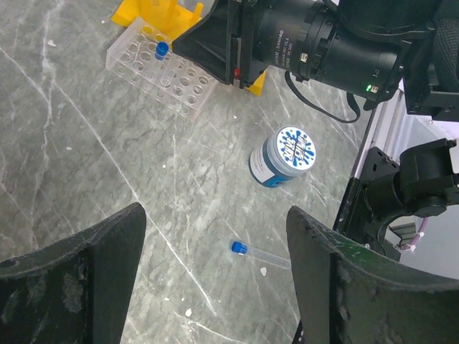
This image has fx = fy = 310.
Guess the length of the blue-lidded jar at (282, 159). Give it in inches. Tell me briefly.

The real-world length of the blue-lidded jar at (282, 159) comes to approximately 3.6 inches.

